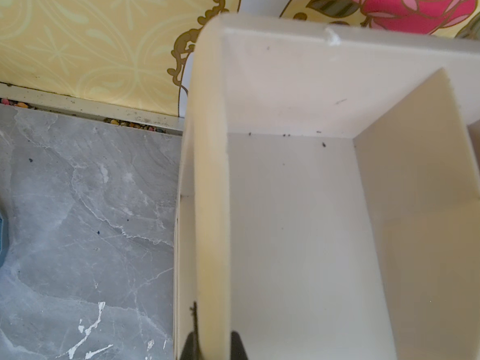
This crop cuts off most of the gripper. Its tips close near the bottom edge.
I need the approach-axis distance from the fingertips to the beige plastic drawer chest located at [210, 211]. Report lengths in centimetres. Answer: 1.0 centimetres
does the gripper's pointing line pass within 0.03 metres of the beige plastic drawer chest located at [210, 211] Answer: no
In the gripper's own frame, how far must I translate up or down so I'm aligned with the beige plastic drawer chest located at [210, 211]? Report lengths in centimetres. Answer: 4.6 centimetres up
